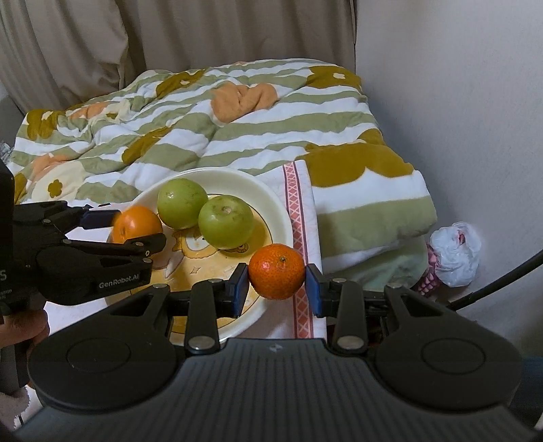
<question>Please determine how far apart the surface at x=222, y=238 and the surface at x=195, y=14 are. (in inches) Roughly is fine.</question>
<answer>50 inches</answer>
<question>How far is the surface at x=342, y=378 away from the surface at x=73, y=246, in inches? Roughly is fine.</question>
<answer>7 inches</answer>
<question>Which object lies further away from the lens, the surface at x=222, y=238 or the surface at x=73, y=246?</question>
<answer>the surface at x=222, y=238</answer>
